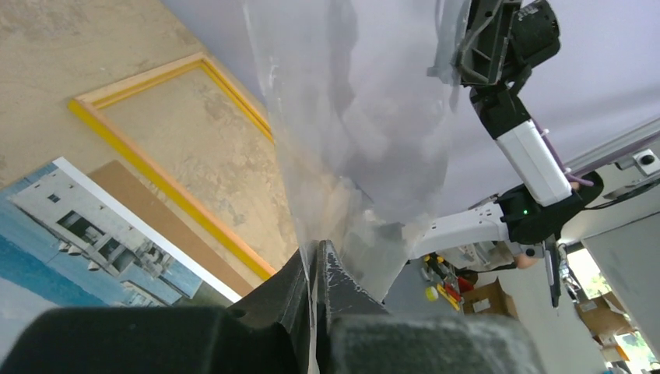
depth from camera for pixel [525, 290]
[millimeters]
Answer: 2887 mm
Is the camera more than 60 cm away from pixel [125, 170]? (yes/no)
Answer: no
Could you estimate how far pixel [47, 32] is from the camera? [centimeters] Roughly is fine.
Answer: 48 cm
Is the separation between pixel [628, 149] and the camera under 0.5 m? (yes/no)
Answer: no
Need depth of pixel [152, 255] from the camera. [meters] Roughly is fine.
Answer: 0.43 m
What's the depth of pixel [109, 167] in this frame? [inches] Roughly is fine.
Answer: 18 in
